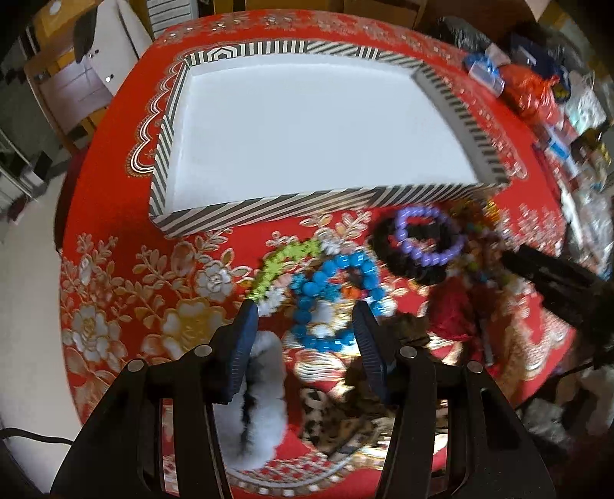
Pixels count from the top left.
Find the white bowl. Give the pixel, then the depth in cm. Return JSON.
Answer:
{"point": null, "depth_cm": null}
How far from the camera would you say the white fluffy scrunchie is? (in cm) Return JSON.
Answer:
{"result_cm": 10.3}
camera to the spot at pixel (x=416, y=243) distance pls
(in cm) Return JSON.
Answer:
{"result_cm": 17.7}
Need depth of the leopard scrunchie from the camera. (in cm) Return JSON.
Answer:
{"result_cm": 9.8}
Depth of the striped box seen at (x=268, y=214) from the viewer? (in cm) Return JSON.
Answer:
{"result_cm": 15.2}
